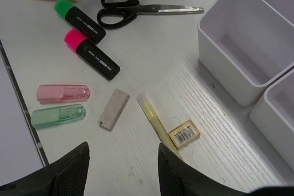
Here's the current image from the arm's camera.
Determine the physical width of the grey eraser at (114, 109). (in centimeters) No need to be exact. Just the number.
2
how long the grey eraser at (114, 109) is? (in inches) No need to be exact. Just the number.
2
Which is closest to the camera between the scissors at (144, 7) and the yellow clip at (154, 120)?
yellow clip
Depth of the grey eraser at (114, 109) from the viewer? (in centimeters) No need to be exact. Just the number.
30
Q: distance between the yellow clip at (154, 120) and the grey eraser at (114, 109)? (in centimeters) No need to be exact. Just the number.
6
